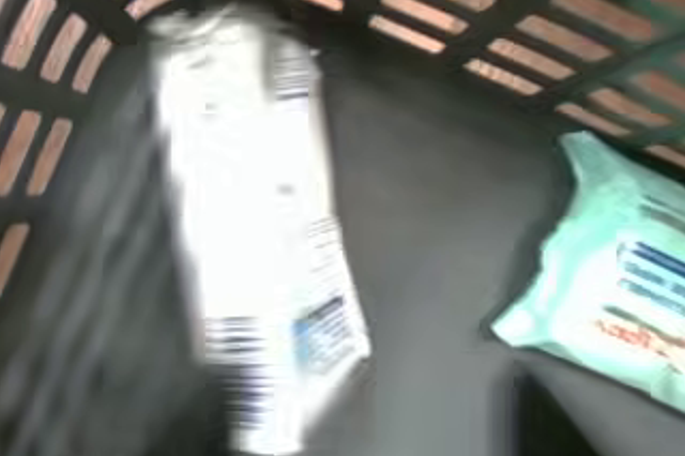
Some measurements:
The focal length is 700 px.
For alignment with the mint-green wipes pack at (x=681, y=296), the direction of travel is right.
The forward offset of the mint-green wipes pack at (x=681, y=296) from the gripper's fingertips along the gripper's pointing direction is 125 mm.
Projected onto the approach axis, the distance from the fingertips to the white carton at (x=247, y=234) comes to 114 mm.
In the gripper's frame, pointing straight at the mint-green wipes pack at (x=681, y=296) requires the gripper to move down.
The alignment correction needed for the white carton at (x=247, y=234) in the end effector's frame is 41 mm to the left and 45 mm down.
